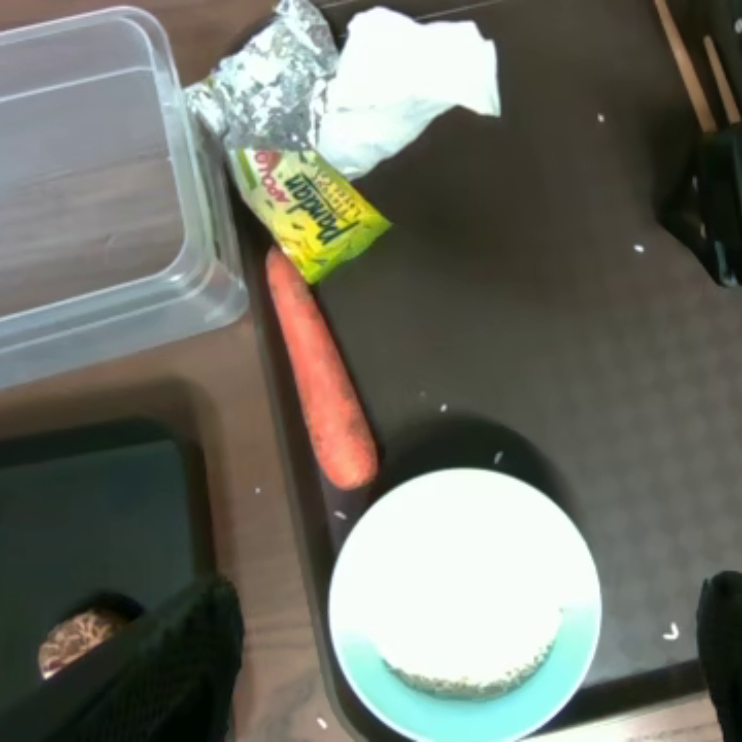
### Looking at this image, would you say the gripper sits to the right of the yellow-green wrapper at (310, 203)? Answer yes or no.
Yes

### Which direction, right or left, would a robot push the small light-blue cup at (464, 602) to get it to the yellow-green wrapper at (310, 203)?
Left

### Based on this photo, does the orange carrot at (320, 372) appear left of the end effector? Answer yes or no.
Yes

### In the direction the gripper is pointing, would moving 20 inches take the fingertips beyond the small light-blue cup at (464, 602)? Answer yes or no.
Yes

